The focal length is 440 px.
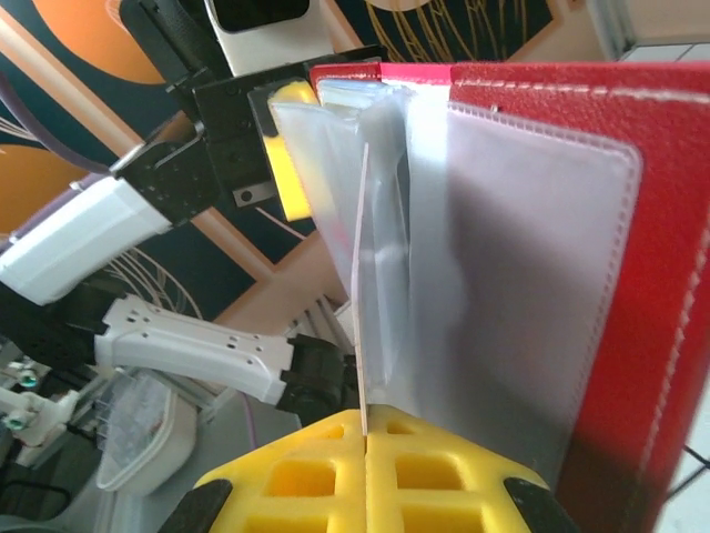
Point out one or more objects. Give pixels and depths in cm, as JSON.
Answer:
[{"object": "card holder", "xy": [655, 222], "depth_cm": 5.9}]

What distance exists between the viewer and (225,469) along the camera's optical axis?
6.7cm

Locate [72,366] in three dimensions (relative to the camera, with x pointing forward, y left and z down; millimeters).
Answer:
(429, 278, 94)

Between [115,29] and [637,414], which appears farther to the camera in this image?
[115,29]

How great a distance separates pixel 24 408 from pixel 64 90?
0.936 m

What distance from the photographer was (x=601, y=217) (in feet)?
0.217

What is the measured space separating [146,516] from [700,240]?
87.3 cm

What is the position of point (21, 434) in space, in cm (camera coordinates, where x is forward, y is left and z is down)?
(112.0, 86.0, 42.2)

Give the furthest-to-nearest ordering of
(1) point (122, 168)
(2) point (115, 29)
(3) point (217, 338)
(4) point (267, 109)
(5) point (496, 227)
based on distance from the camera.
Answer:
1. (2) point (115, 29)
2. (3) point (217, 338)
3. (1) point (122, 168)
4. (4) point (267, 109)
5. (5) point (496, 227)

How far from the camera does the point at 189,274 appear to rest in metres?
0.747

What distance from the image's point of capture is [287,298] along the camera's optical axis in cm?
82.4

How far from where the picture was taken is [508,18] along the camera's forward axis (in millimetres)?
743

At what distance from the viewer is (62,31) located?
562 millimetres

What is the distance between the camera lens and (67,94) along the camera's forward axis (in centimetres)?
59.1

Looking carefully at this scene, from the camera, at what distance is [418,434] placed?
0.252 ft

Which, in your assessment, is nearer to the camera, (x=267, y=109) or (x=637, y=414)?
(x=637, y=414)

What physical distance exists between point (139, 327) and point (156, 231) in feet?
0.486

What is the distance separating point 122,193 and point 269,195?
0.155 meters
